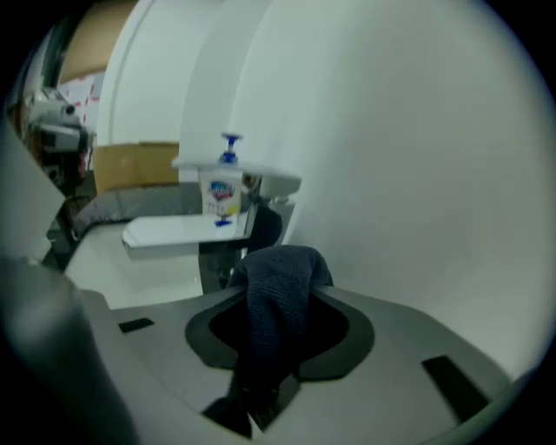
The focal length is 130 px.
The image puts the soap bottle near (221, 191) at a depth of 198 mm.
Point (377, 259) sits 103 mm from the camera.
In the comparison between point (241, 110) and point (375, 254), the closer to the camera is point (375, 254).
From where the picture was taken, point (174, 192) is about 382 mm away.
The segment joining the soap bottle near (221, 191) and point (377, 259) has a length of 222 mm.
From the look of it, point (295, 214) is 194 mm from the camera.
From the viewpoint of this photo, point (303, 169) is 173 mm away.
Straight-line distance, point (295, 214) to point (241, 110): 431 mm.
